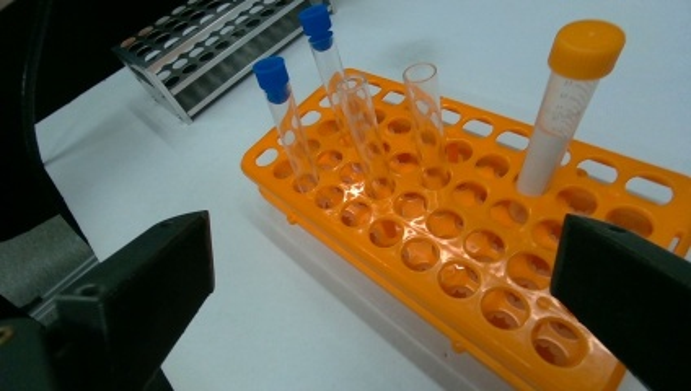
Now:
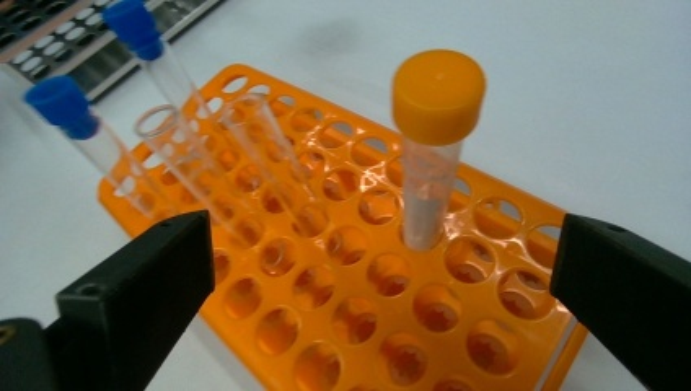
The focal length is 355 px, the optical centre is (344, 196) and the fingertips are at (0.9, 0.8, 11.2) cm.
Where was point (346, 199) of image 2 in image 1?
[463, 162]
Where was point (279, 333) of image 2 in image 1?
[420, 257]
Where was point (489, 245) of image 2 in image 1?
[592, 191]
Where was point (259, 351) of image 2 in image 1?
[405, 270]
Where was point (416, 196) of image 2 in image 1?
[549, 134]
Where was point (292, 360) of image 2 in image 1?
[435, 275]
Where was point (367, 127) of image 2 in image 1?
[472, 112]
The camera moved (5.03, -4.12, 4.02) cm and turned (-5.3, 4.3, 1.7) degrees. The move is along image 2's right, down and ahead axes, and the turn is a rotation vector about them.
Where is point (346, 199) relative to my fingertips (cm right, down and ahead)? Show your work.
Match in image 1: (463, 162)
Lens distortion: small
With the camera's turn undone = (463, 162) rotated by (5.3, -4.3, -1.7) degrees = (434, 126)
Disparity in x = 434 - 346 = 88 px
Pixels from centre = 434 - 344 = 90 px
Depth = (focal length × move right - pixels from centre × move ahead) / disparity = (355 × 5.03 - 90 × 4.02) / 88 = (1785.65 - 361.8) / 88 = 1423.85 / 88 = 16.2 cm
Right of the camera = (x - centre x) × depth / focal length = (346 - 344) × 16.2 / 355 = 0.1 cm
Down from the camera = (y - centre y) × depth / focal length = (199 - 196) × 16.2 / 355 = 0.1 cm
Offset = (right, down, depth) - fingertips = (0.1, 0.1, 16.2) - (0.9, 0.8, 11.2) = (-0.8, -0.7, 5.0) cm
Between the fingers? no
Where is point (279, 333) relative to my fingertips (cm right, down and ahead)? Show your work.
Match in image 1: (420, 257)
Lens distortion: small
With the camera's turn undone = (420, 257) rotated by (5.3, -4.3, -1.7) degrees = (393, 221)
Disparity in x = 393 - 279 = 114 px
Pixels from centre = 393 - 344 = 49 px
Depth = (focal length × move right - pixels from centre × move ahead) / disparity = (355 × 5.03 - 49 × 4.02) / 114 = (1785.65 - 196.98) / 114 = 1588.67 / 114 = 13.9 cm
Right of the camera = (x - centre x) × depth / focal length = (279 - 344) × 13.9 / 355 = -2.5 cm
Down from the camera = (y - centre y) × depth / focal length = (333 - 196) × 13.9 / 355 = 5.4 cm
Offset = (right, down, depth) - fingertips = (-2.5, 5.4, 13.9) - (0.9, 0.8, 11.2) = (-3.4, 4.6, 2.7) cm
Between the fingers? no
